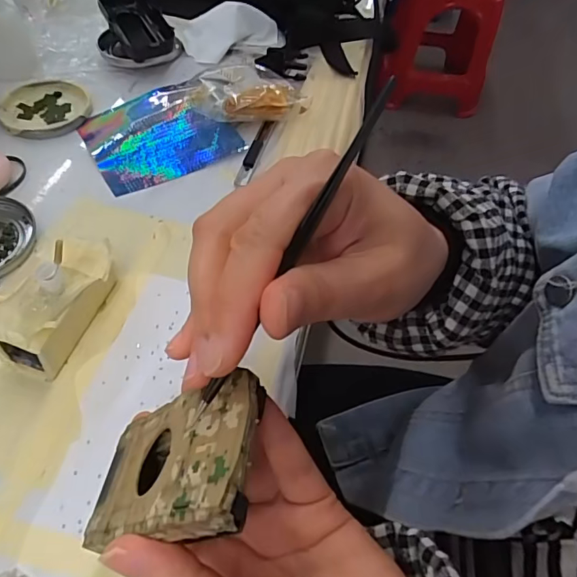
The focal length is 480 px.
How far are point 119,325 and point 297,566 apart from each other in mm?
172

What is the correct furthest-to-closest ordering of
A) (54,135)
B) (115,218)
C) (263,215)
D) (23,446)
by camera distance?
(54,135), (115,218), (23,446), (263,215)

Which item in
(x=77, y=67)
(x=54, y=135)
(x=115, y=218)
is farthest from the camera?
(x=77, y=67)

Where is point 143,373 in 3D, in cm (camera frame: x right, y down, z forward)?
(-8.7, 5.0, 28.0)

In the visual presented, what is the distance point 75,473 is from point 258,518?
0.345 feet

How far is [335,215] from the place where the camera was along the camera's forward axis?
17.2 centimetres

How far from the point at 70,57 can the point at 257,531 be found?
1.628 feet

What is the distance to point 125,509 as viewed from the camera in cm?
17.6

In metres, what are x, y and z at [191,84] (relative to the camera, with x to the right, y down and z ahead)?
(-0.095, -0.199, 0.443)

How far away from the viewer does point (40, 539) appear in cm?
22.5

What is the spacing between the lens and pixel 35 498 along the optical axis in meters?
0.235

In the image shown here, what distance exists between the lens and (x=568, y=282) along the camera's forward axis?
10.25 inches

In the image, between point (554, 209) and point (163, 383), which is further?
point (554, 209)

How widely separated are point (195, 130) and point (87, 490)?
29.8 cm

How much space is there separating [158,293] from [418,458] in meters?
0.212

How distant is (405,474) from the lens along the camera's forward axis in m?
0.345

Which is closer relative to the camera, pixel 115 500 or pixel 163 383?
pixel 115 500

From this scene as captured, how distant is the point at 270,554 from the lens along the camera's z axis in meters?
0.201

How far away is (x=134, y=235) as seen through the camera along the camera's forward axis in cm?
34.1

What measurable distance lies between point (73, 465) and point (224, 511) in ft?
0.485

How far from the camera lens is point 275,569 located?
0.198m

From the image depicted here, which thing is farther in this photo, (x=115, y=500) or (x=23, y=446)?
(x=23, y=446)

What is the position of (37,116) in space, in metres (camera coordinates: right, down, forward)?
(-0.232, -0.159, 0.410)
